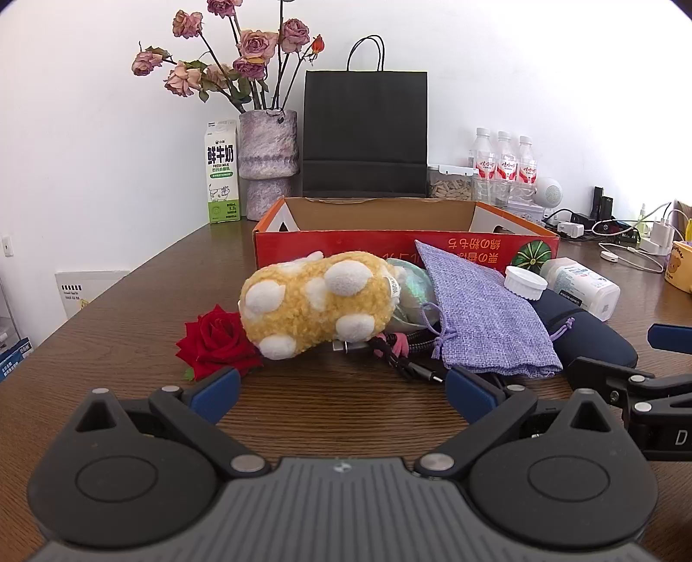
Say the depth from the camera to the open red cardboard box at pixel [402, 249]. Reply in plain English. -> I'd estimate 0.294 metres.
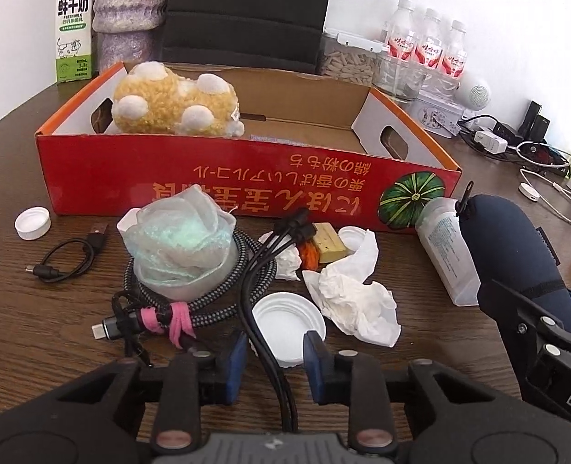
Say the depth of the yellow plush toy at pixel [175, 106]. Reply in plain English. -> I'd estimate 0.231 metres.
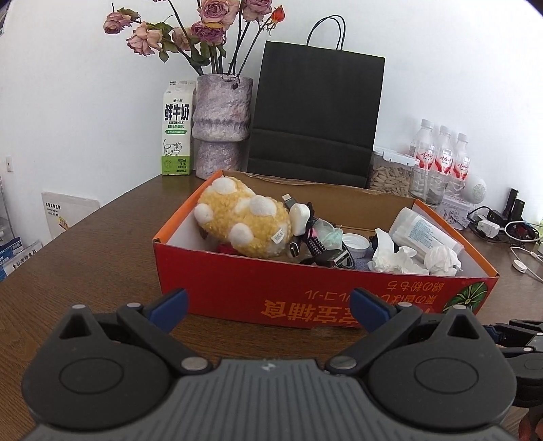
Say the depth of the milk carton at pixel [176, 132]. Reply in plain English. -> I'd estimate 0.532 metres.
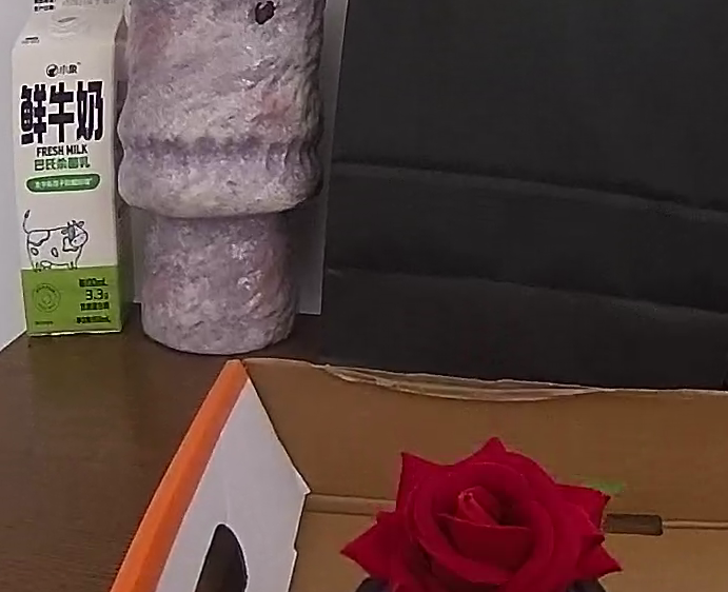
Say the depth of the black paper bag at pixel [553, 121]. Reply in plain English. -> I'd estimate 0.430 metres.
